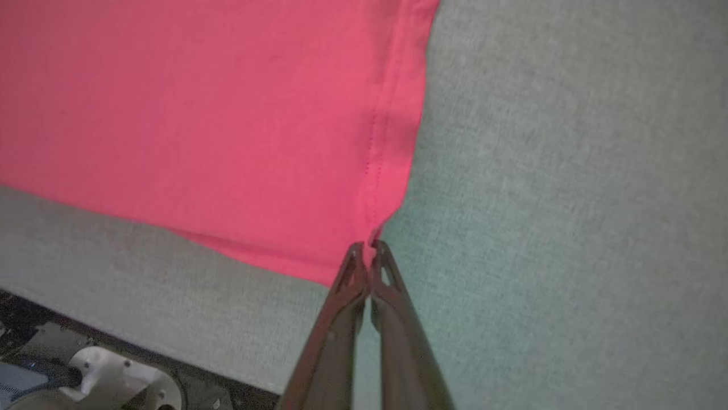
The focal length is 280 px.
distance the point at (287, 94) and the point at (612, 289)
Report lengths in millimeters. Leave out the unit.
191
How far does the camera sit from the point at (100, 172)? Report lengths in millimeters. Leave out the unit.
142
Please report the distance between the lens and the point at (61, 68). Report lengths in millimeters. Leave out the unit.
138
